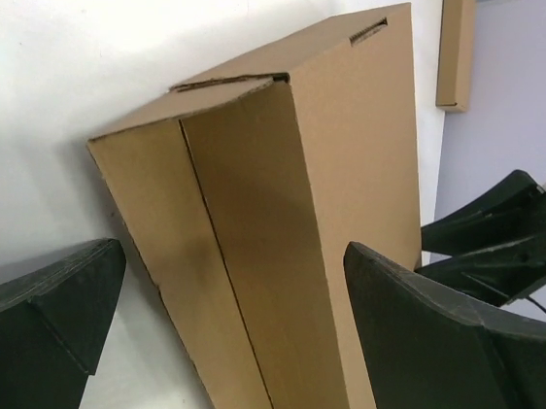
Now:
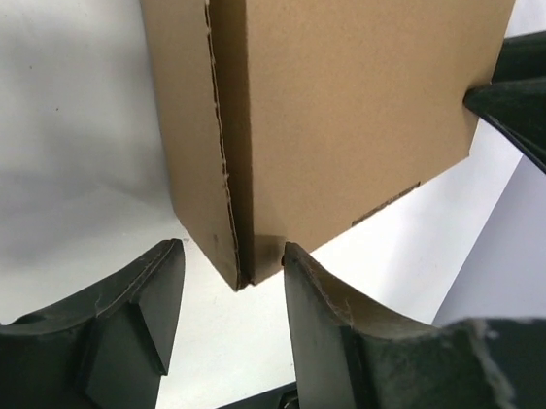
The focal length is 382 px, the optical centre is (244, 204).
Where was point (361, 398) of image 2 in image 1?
on the gripper
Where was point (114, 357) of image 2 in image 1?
on the gripper
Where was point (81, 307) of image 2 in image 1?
on the gripper
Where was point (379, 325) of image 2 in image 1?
on the gripper
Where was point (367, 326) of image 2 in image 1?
on the gripper
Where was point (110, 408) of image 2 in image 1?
on the gripper
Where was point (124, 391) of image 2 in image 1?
on the gripper
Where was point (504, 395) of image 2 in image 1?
on the gripper
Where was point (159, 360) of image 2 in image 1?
on the gripper
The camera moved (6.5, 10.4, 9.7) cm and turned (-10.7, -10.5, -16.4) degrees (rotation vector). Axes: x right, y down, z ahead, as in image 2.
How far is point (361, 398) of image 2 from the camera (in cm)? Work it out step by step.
Match in image 1: it moves with the camera, so can't triangulate
Depth ≈ 5.7 cm
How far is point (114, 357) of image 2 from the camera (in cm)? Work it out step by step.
Match in image 1: it moves with the camera, so can't triangulate
Depth ≈ 7.4 cm
